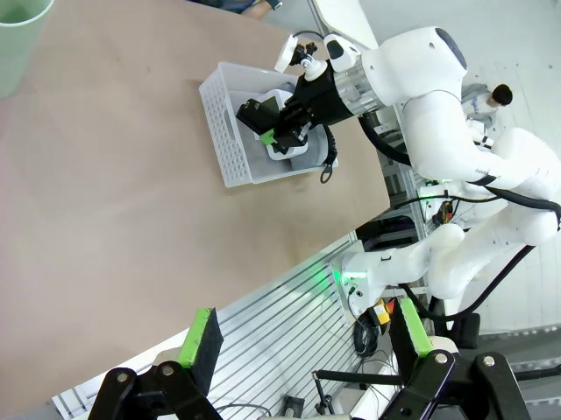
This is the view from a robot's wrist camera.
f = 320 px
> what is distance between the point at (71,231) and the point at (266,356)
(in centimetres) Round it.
approx. 56 centimetres
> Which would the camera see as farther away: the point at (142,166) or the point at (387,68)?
the point at (142,166)
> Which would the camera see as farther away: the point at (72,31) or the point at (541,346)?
the point at (541,346)
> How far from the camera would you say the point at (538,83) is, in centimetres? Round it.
approx. 225 centimetres
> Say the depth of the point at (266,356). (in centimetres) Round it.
approx. 73 centimetres
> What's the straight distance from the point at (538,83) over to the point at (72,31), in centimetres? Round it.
approx. 365 centimetres
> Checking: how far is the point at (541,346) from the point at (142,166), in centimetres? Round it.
approx. 391 centimetres
